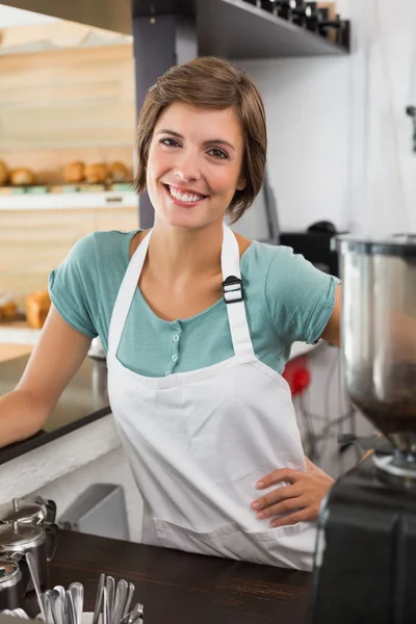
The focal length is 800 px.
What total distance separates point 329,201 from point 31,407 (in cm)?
209

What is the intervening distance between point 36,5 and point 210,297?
2.41ft

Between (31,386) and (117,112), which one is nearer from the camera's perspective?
(31,386)

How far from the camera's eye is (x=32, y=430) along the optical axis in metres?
1.34

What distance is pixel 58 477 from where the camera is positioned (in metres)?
1.53

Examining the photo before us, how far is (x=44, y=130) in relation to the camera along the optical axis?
3166 mm

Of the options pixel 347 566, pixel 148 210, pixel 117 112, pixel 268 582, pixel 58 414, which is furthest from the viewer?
pixel 117 112

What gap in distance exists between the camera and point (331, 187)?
10.4 ft

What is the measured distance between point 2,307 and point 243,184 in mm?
2000

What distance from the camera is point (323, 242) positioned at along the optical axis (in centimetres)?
297

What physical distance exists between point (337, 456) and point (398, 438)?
253 centimetres

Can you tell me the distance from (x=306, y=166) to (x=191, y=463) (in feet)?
6.86

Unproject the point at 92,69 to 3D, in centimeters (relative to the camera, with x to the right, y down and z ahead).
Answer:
(-43, -90, 297)

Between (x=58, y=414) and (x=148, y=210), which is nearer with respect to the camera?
(x=58, y=414)

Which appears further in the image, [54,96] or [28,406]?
[54,96]

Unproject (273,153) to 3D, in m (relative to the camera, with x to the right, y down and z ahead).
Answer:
(0.26, -0.65, 3.26)

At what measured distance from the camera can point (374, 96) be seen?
305 cm

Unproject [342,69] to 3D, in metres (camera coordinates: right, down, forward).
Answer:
(0.52, -0.94, 3.09)

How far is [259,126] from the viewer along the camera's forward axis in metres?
1.34

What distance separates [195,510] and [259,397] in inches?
8.8

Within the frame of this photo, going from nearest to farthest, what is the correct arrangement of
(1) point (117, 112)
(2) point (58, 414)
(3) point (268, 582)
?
(3) point (268, 582) → (2) point (58, 414) → (1) point (117, 112)

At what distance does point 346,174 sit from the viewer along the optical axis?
3.14 m

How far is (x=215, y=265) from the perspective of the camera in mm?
1370
